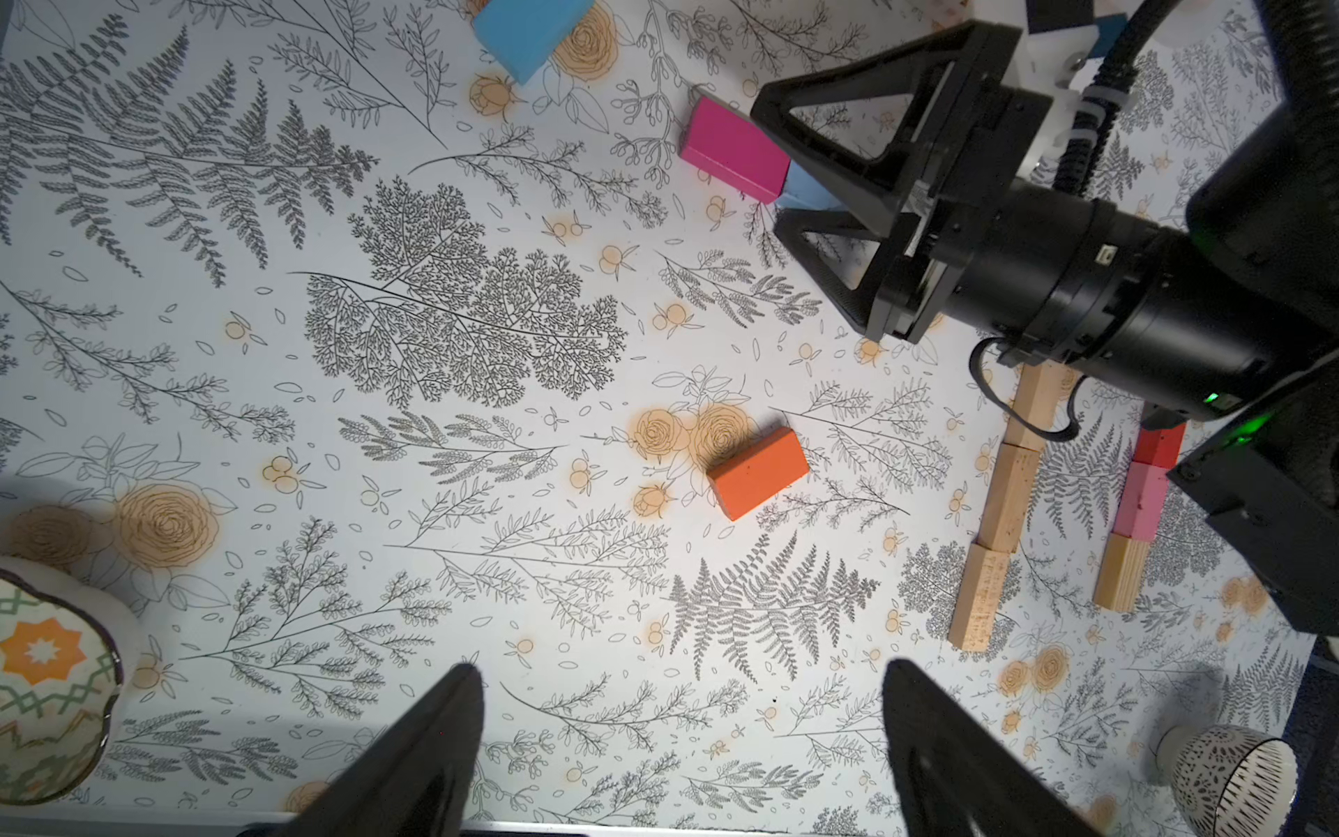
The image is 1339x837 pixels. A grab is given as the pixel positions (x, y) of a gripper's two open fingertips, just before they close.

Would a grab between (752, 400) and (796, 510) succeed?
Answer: Yes

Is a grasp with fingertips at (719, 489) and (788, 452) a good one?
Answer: No

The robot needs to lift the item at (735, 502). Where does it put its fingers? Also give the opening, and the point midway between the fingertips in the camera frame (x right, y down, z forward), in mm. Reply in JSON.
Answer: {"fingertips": [[738, 433], [770, 505]], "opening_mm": 51, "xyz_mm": [50, 33, 300]}

